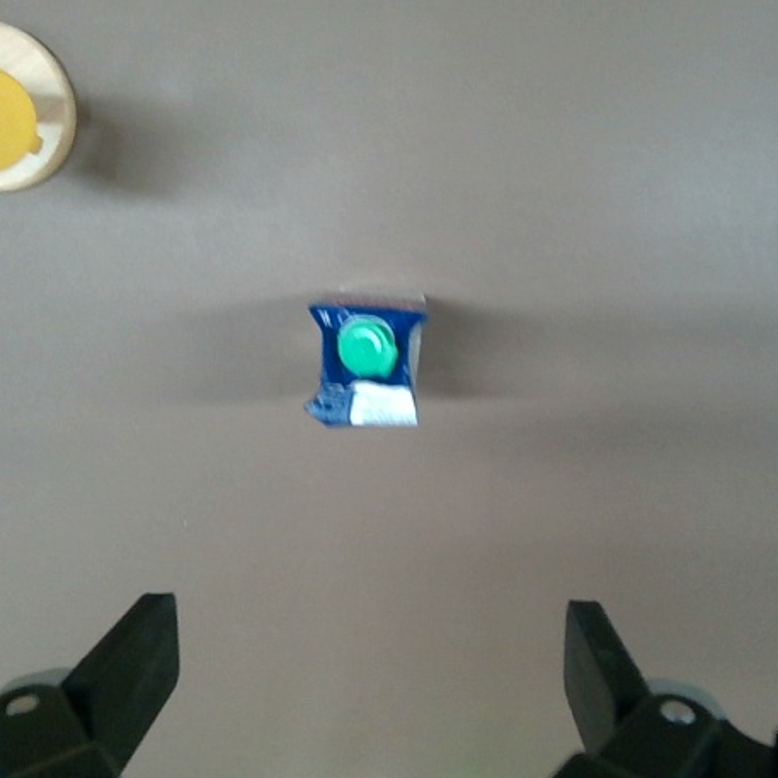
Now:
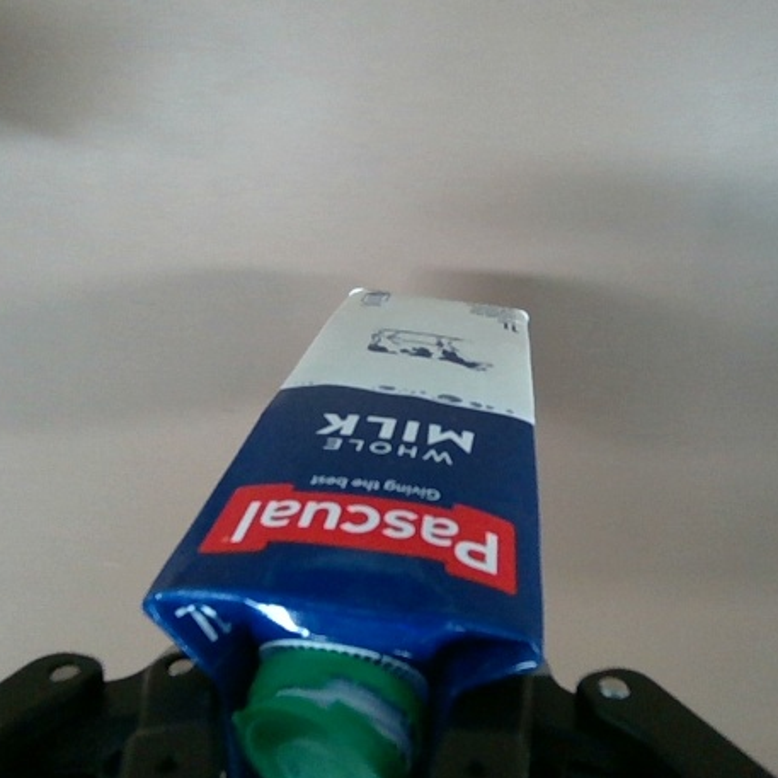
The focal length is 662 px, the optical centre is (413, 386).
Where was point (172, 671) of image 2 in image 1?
on the gripper
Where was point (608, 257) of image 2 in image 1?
[546, 264]
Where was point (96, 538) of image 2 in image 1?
[172, 500]
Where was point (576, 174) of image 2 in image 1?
[518, 208]
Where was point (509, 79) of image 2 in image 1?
[468, 147]
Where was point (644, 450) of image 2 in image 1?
[588, 408]
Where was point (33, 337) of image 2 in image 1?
[135, 341]
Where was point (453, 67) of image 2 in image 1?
[430, 141]
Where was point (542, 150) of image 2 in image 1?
[493, 193]
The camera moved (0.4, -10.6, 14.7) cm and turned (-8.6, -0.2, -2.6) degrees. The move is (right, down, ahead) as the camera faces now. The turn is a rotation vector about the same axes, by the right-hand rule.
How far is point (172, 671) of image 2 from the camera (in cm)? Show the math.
Match in image 1: it moves with the camera, so can't triangulate
Estimated depth ≈ 11.5 cm
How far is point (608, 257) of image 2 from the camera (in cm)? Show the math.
Match in image 1: (546, 264)
Lens distortion: small
With the camera's turn undone = (546, 264) rotated by (8.6, 0.2, 2.6) degrees = (562, 164)
Parallax in y = 164 - 257 = -93 px
Pixels from centre = 164 - 386 = -222 px
Depth = (focal length · move down - pixels from centre · move ahead) / parallax = (662 · (-10.6) - (-222) · 14.7) / (-93) = (-7017.2 - (-3263.4)) / (-93) = -3753.8 / (-93) = 40.4 cm
